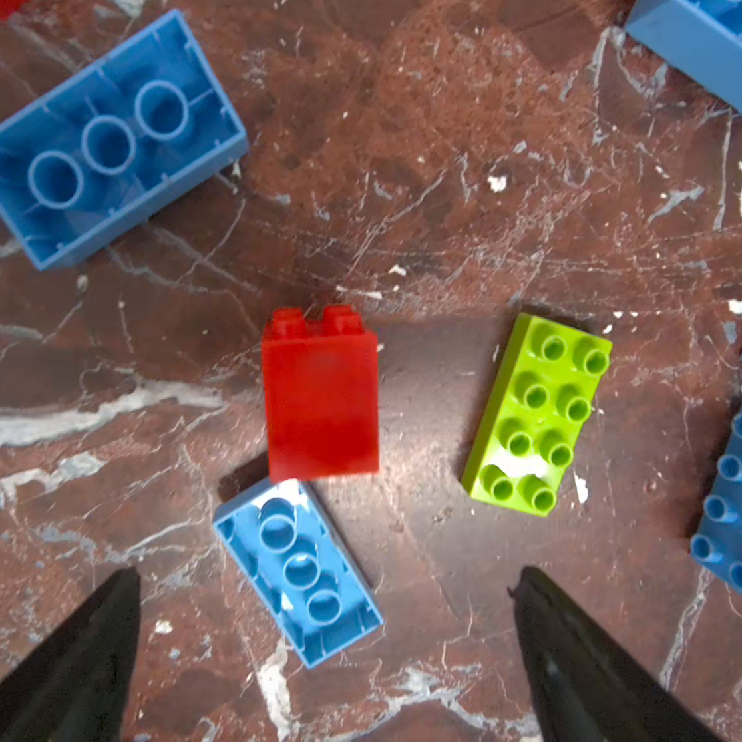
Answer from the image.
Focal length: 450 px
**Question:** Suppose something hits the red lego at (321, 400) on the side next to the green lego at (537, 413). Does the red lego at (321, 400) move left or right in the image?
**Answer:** Left.

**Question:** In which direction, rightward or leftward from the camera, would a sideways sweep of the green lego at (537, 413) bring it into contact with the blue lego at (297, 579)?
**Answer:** Leftward.

